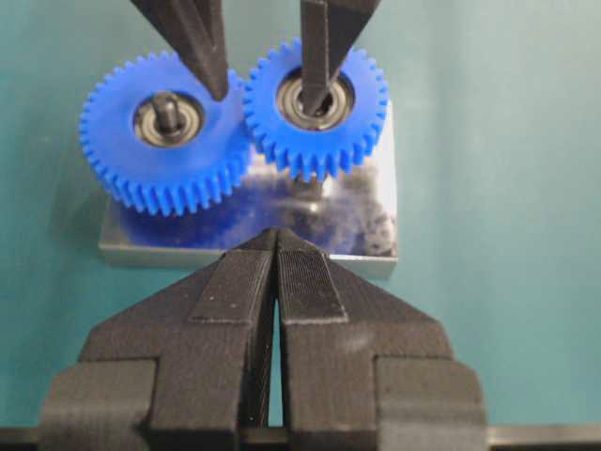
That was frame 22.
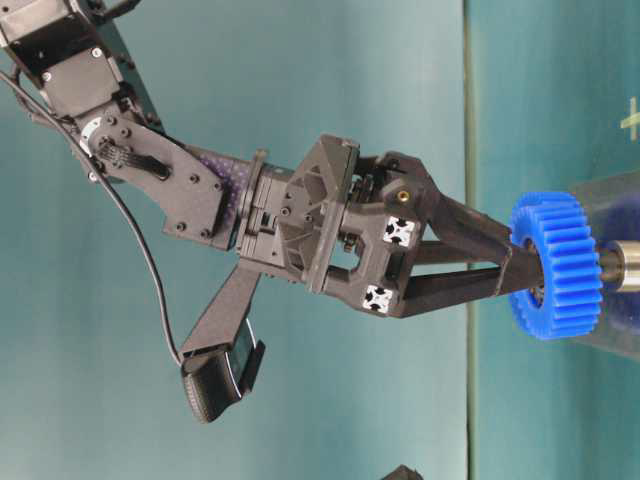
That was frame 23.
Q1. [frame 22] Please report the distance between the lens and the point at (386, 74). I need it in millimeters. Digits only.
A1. 350

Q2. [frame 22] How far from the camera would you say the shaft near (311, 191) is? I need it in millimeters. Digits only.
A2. 290

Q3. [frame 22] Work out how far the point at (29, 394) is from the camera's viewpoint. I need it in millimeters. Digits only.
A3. 262

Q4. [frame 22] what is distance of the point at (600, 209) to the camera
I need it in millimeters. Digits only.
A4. 308

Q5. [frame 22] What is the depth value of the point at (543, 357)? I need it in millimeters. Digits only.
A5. 271

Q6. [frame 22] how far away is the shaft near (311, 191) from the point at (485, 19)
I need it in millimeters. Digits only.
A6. 178

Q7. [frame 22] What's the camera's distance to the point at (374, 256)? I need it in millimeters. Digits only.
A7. 273

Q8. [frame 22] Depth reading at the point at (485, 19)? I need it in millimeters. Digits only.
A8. 372

